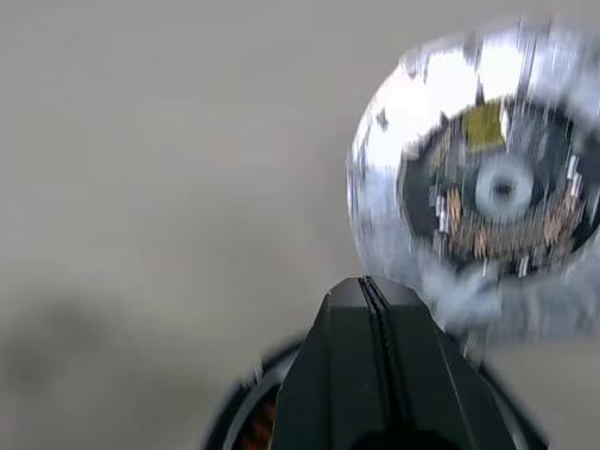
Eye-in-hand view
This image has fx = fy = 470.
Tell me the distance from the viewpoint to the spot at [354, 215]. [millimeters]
The spot at [354, 215] sits about 152 mm away.
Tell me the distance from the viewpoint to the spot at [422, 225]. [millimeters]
The spot at [422, 225] sits about 144 mm away.
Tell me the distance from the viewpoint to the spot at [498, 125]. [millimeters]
The spot at [498, 125] sits about 137 mm away.
